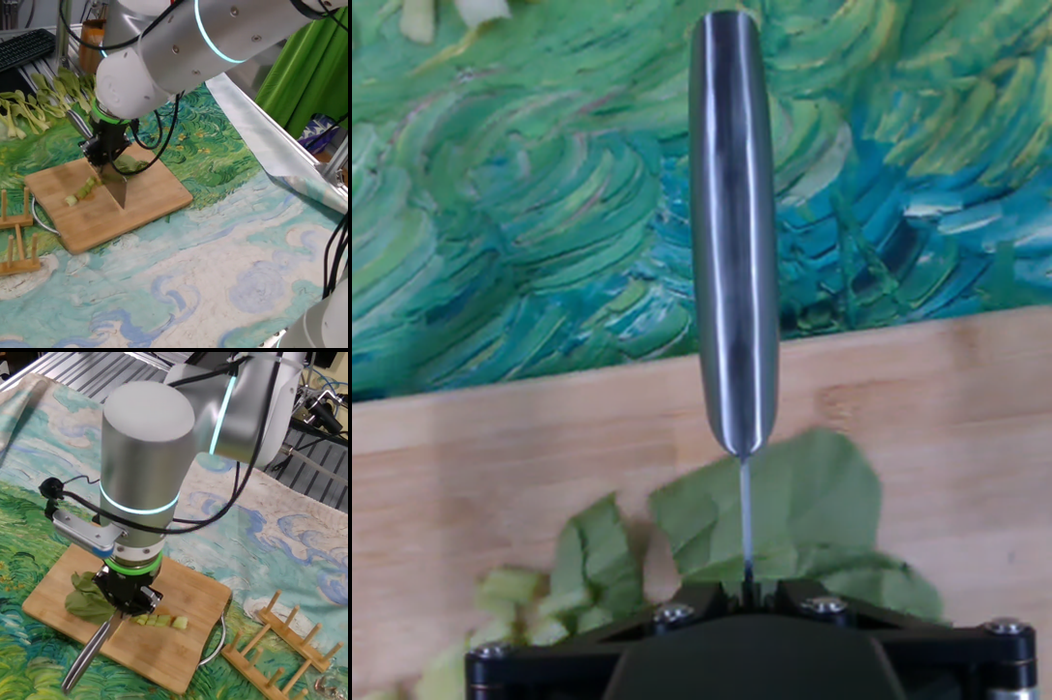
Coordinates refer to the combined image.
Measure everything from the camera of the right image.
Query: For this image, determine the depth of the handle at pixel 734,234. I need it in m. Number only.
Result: 0.131
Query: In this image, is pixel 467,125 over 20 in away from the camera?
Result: Nope.
